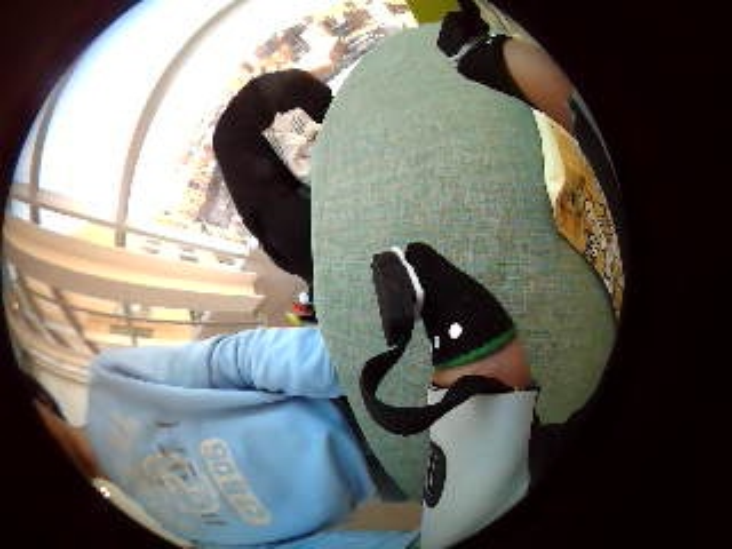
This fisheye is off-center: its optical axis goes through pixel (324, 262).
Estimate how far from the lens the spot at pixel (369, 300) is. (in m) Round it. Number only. 0.15
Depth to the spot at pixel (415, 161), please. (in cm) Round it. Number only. 13
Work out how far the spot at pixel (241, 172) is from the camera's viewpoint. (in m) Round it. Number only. 0.42
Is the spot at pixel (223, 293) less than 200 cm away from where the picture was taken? yes
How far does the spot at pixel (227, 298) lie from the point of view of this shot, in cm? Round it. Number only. 122
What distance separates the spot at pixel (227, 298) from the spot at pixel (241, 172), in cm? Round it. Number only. 108
